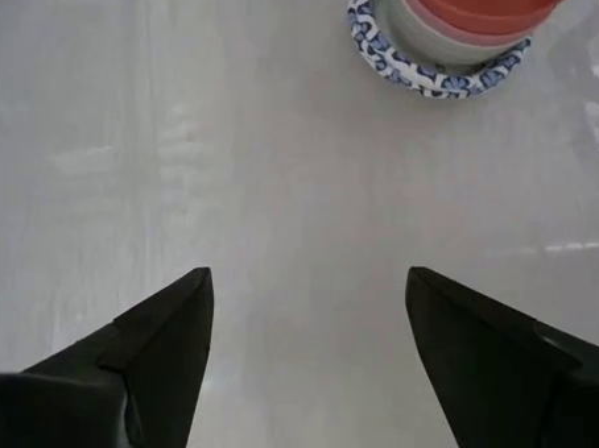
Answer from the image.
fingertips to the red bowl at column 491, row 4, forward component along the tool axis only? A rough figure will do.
0.29 m
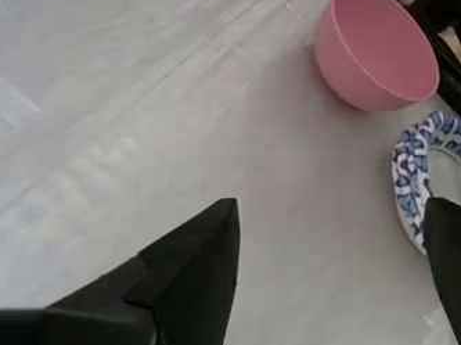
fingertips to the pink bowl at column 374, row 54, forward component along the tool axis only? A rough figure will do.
0.43 m
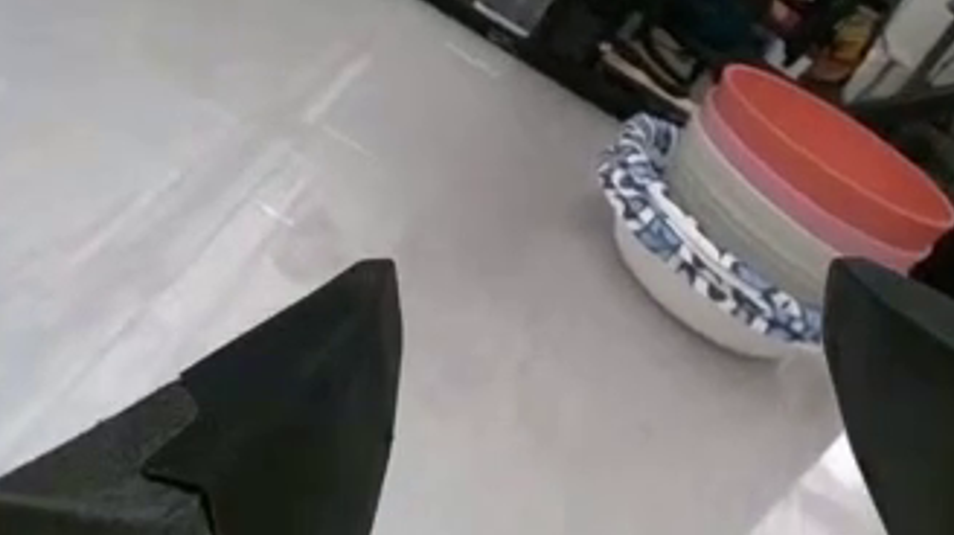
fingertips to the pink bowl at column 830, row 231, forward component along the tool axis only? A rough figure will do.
0.34 m
